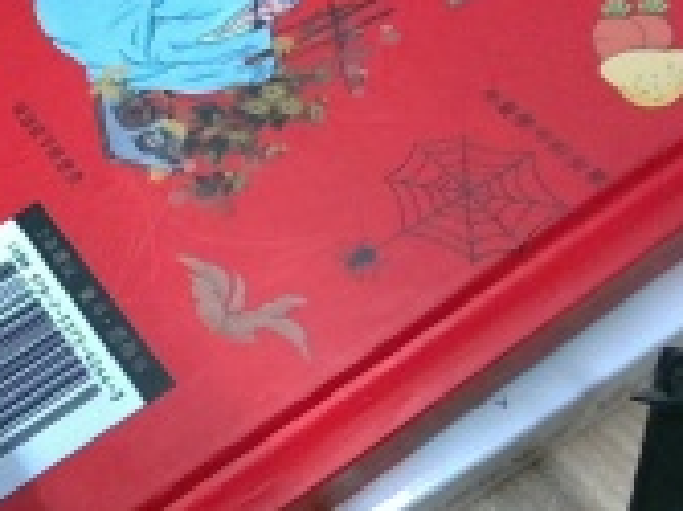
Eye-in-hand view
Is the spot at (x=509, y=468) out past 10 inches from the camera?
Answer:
no
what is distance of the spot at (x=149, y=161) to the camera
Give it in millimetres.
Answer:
The distance between the lens and the spot at (x=149, y=161) is 123 millimetres.
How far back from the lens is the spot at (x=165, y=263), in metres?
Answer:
Seen from the camera, the spot at (x=165, y=263) lies at a depth of 0.114 metres.
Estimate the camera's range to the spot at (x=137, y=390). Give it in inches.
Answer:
Relative to the camera, the spot at (x=137, y=390) sits at a depth of 4.1 inches.
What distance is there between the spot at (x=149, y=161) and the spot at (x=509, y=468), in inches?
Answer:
Between the spot at (x=149, y=161) and the spot at (x=509, y=468), the distance is 2.6 inches.
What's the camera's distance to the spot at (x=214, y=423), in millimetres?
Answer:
The depth of the spot at (x=214, y=423) is 101 millimetres.
